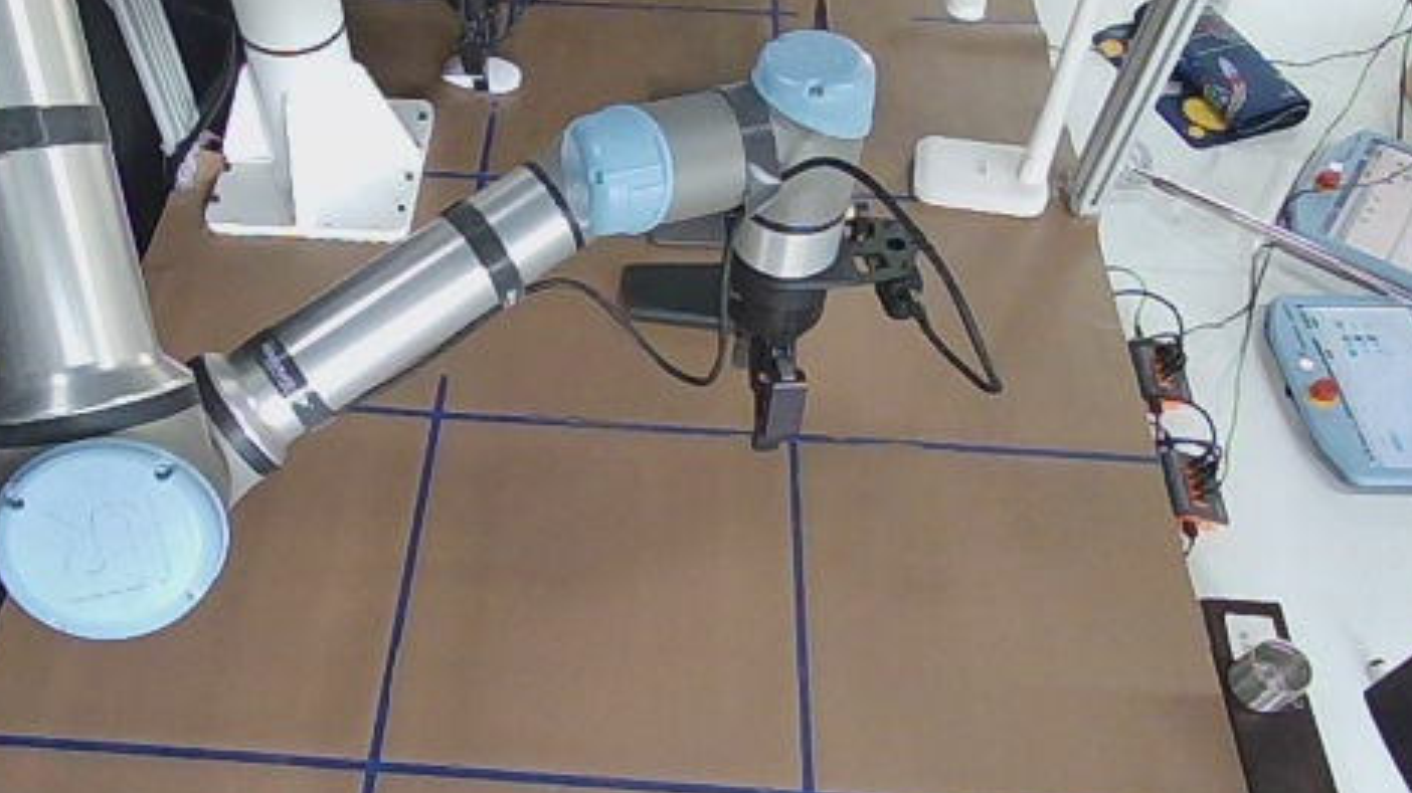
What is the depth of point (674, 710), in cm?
105.5
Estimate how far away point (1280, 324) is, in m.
1.440
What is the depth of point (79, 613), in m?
0.600
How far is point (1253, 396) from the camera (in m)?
1.398
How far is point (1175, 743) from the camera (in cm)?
103.5
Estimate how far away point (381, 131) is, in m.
1.403
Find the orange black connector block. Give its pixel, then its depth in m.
(1187, 438), 1.343 m
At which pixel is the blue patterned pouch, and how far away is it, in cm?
(1223, 82), 171.6 cm
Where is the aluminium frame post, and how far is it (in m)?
(1087, 191), 1.409 m
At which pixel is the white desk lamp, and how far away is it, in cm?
(988, 176), 144.8 cm
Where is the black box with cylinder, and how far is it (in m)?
(1265, 673), 1.083 m
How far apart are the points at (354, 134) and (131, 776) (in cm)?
78.8
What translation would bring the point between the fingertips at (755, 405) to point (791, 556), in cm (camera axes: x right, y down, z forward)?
7.2, 14.6, 22.1
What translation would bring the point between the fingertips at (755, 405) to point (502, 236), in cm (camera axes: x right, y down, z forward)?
-20.0, -11.0, -15.6
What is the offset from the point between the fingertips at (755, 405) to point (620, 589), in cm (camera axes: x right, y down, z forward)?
-10.7, 17.7, 19.5
